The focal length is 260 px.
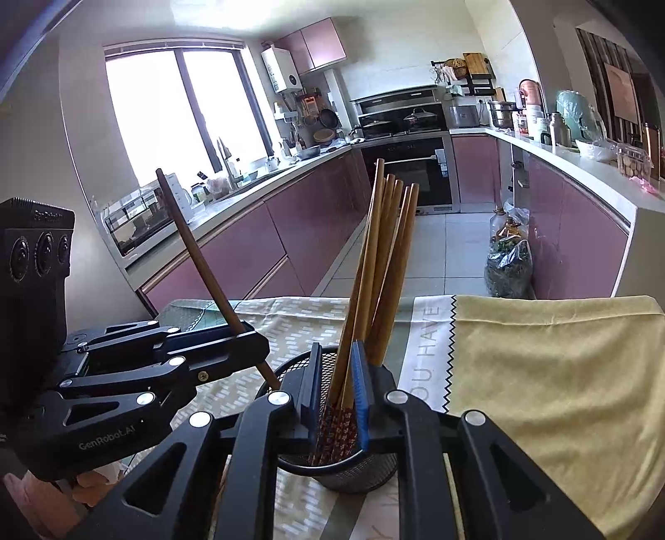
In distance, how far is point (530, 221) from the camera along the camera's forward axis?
0.96m

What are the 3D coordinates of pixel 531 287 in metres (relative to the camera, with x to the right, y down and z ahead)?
(1.007, -0.003, 1.022)

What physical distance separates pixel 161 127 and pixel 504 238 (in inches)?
86.59

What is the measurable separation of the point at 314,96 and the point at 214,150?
1.41 meters

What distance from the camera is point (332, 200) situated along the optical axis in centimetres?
184.4

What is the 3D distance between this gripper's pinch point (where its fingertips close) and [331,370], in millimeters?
47

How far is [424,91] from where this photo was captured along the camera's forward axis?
6.077 feet

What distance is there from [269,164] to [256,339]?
2.11m

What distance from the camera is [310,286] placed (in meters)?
1.56

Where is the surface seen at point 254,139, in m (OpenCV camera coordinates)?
(-0.746, -1.379, 2.010)

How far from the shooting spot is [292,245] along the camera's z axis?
138.9cm

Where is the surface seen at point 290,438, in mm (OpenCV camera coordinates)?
(-13, 45, 65)

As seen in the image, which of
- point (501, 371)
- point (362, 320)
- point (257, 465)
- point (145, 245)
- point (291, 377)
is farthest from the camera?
point (145, 245)

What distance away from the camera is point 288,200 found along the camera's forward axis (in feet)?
4.40

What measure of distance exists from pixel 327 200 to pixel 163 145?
1.24 metres

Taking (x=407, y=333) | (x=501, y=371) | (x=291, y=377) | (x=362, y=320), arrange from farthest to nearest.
(x=407, y=333) → (x=501, y=371) → (x=362, y=320) → (x=291, y=377)

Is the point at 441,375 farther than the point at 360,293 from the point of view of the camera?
Yes

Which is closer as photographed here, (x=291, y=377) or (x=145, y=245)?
(x=291, y=377)

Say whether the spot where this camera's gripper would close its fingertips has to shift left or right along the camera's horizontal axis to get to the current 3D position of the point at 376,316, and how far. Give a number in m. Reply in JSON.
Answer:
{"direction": "right", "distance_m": 0.022}

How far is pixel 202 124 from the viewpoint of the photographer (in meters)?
1.44

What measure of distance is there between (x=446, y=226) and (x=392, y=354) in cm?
204.3

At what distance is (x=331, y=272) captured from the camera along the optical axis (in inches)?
71.61

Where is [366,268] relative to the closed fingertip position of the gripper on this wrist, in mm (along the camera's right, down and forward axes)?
(16, -46, 3)

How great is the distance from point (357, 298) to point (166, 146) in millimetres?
1801

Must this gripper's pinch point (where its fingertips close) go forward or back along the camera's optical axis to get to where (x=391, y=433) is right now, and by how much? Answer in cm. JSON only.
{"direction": "back", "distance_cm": 6.2}

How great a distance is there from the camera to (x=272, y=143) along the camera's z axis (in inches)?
84.08

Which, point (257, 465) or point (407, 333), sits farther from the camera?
point (407, 333)
